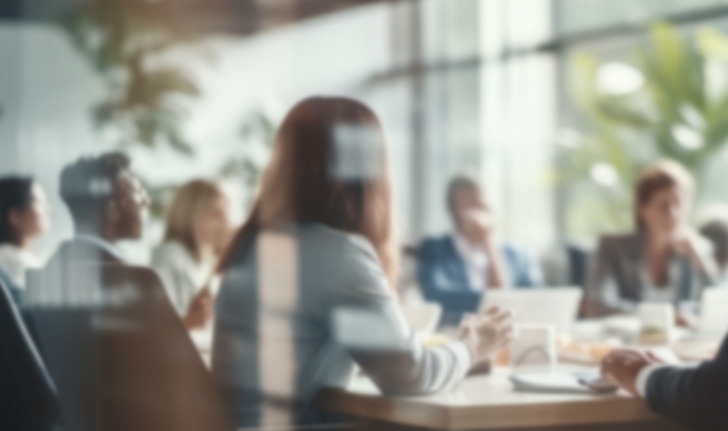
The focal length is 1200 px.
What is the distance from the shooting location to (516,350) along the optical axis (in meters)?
2.36

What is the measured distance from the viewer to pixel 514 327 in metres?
2.34

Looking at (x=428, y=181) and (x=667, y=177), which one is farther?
(x=667, y=177)

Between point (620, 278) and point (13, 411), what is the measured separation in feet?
7.90

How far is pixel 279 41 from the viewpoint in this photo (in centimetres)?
211

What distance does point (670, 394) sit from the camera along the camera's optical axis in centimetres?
194

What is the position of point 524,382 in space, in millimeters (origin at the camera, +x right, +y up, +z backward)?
(288, -301, -2130)

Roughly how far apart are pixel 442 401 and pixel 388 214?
1.22 ft

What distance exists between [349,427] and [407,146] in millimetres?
519

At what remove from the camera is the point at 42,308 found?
7.40ft

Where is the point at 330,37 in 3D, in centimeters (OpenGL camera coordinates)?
(-6, 31, -214)

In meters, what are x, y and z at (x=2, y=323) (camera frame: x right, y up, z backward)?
(-0.67, -0.20, -2.33)

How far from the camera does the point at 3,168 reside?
88.3 inches

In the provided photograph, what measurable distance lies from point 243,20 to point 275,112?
17 centimetres

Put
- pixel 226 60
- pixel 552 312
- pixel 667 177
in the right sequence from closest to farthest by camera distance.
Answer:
pixel 226 60 < pixel 552 312 < pixel 667 177

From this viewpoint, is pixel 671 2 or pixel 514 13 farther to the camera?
pixel 671 2

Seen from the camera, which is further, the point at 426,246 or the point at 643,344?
the point at 643,344

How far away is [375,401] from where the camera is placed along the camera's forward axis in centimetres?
212

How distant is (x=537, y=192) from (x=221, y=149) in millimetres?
764

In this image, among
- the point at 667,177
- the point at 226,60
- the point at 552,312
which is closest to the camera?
the point at 226,60

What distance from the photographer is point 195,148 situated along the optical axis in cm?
211

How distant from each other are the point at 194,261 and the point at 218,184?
139 mm

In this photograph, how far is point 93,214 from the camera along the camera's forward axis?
217 cm
